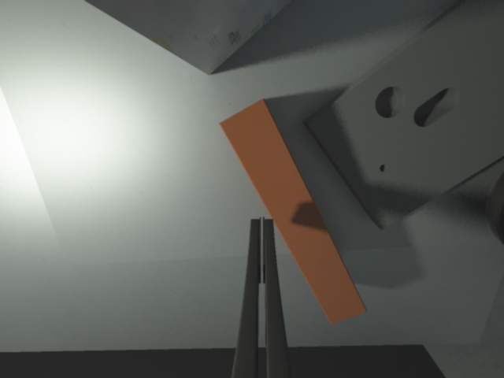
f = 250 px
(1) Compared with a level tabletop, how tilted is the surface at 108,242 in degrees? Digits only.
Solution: 0
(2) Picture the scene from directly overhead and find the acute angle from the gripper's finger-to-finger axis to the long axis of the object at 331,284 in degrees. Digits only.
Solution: 63
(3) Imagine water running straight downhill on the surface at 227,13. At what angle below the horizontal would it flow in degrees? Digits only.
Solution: 90
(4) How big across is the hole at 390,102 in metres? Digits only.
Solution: 0.02
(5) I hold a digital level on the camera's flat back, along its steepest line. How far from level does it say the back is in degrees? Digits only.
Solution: 19
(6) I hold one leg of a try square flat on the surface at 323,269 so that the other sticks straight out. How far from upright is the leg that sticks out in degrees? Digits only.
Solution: 0
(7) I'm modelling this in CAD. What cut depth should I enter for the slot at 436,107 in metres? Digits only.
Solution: 0.02
